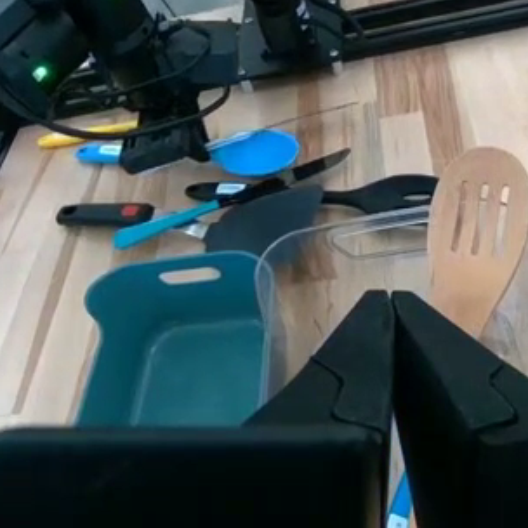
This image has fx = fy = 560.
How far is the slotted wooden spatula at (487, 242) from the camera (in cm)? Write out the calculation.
Physical size ~ 5.6 cm
Opposite edges: (430, 223), (521, 253)
Apparent size = sqrt((521 - 430)**2 + (253 - 223)**2) = 96 px
Depth = focal length * physical size / apparent size = 560 * 5.6 / 96 = 32.7 cm
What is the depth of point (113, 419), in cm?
40.2
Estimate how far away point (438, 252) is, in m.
0.338
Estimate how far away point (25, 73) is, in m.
0.377
